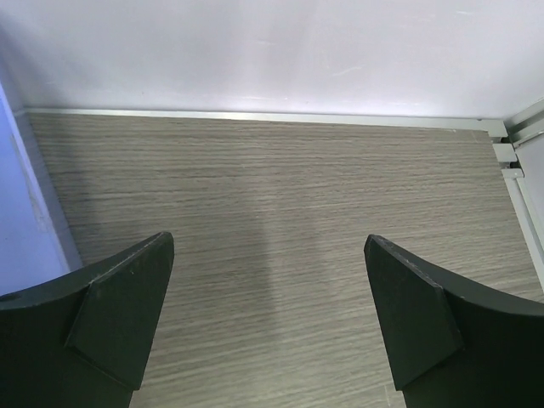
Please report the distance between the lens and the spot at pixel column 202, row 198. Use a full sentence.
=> From the lens, the spot at pixel column 202, row 198 is about 225 mm away.
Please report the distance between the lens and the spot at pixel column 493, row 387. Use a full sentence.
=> From the lens, the spot at pixel column 493, row 387 is about 67 mm away.
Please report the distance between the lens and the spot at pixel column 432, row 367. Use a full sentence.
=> From the lens, the spot at pixel column 432, row 367 is about 88 mm away.
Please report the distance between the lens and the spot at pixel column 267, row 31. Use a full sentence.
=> From the lens, the spot at pixel column 267, row 31 is about 200 mm away.
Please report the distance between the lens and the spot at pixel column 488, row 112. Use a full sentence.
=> From the lens, the spot at pixel column 488, row 112 is about 350 mm away.
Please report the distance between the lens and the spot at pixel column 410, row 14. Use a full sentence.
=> From the lens, the spot at pixel column 410, row 14 is about 206 mm away.
